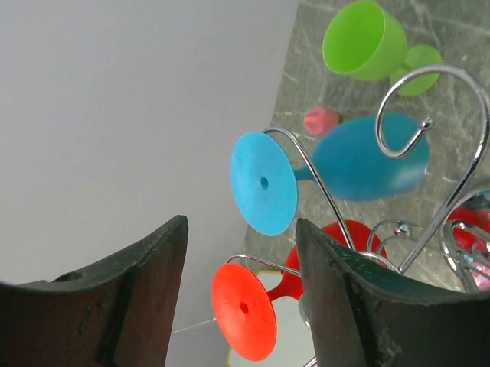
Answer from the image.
Going by depth from the camera, is the surface at 230,142 the nearer one relative to the surface at 168,239?
Answer: Nope.
Going by depth from the camera, is the surface at 103,285 the nearer one relative to the surface at 120,208?
Answer: Yep.
Going by depth from the camera, is the surface at 107,346 the nearer one relative to the surface at 271,257?
Answer: Yep.
what depth is the surface at 15,146 at
Answer: 44.6 cm.
What is the direct line distance between the surface at 230,142 and the surface at 168,239?
Answer: 56.1 cm.
